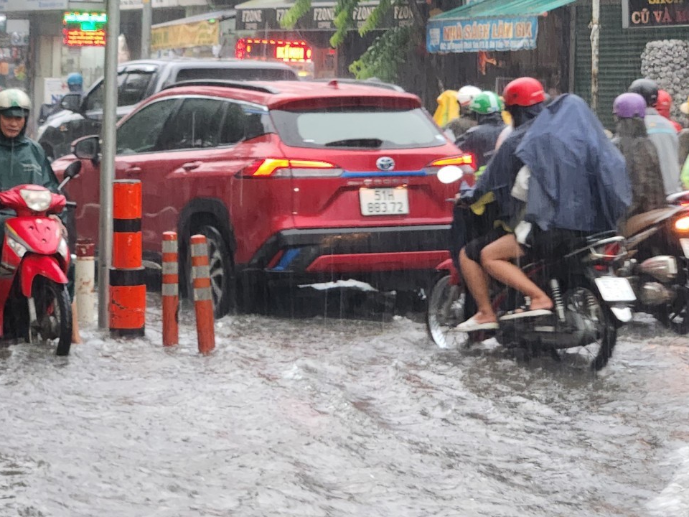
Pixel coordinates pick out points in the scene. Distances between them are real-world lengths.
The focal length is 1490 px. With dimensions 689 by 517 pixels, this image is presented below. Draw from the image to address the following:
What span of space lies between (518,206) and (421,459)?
2.73 meters

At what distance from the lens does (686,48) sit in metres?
20.4

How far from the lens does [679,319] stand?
1019 centimetres

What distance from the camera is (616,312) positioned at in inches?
315

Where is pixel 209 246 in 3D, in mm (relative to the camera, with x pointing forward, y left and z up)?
(10631, 958, 84)

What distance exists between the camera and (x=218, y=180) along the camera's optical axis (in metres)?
10.3

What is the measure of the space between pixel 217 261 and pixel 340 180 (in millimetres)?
1203

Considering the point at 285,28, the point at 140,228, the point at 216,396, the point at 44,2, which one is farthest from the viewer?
the point at 44,2

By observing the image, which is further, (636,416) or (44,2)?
(44,2)

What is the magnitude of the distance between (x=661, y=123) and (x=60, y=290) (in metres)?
4.70

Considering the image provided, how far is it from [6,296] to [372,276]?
102 inches

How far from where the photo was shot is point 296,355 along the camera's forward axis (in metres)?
8.88

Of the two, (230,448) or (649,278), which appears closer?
(230,448)

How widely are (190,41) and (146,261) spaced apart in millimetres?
23249

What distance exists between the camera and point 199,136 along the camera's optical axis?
11.0 m

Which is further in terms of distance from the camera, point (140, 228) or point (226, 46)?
point (226, 46)

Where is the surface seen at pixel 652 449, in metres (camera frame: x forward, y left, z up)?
(6.30, -1.30, -0.81)

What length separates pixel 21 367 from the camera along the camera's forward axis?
8.18 m

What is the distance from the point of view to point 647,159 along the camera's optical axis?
998 cm

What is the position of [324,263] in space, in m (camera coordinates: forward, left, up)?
(9.87, 0.13, -0.03)

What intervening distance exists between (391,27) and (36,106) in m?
21.7

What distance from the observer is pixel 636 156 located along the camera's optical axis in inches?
395

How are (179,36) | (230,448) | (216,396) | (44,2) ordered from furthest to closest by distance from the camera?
(44,2)
(179,36)
(216,396)
(230,448)
